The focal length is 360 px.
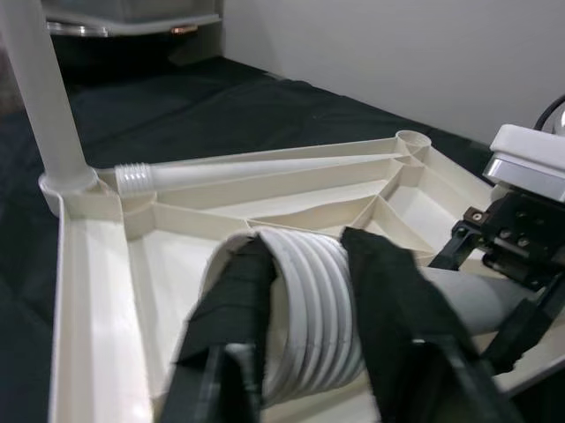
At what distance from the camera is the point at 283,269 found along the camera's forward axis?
0.289 ft

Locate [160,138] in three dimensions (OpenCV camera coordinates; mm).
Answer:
(-184, -105, 503)

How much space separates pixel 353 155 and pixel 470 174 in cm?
13.9

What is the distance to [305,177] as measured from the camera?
404 millimetres

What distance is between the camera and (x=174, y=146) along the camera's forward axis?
0.49 meters

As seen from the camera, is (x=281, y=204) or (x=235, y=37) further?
(x=235, y=37)

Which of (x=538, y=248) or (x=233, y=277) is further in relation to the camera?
(x=538, y=248)

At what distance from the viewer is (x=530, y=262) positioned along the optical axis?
20.2 cm

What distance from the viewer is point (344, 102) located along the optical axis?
0.68 meters

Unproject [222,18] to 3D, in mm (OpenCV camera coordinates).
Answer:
(-159, -457, 826)

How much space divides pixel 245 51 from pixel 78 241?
68.4 cm

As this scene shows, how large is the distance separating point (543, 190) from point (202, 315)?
17.6cm

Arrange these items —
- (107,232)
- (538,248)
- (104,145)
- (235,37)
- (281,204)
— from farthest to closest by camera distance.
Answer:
1. (235,37)
2. (104,145)
3. (281,204)
4. (107,232)
5. (538,248)

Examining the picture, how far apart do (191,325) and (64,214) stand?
1.014 feet

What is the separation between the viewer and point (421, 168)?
0.44 m

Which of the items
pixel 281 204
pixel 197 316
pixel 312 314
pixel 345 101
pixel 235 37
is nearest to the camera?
pixel 197 316

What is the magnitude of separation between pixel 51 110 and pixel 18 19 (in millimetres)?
69

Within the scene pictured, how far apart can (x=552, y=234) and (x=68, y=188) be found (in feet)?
1.24

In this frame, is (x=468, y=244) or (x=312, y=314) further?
(x=468, y=244)

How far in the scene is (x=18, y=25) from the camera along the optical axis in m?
0.25

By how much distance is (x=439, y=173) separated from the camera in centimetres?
43.9

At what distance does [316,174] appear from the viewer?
1.348ft

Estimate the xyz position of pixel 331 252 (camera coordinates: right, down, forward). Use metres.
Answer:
(0.012, 0.011, 0.102)
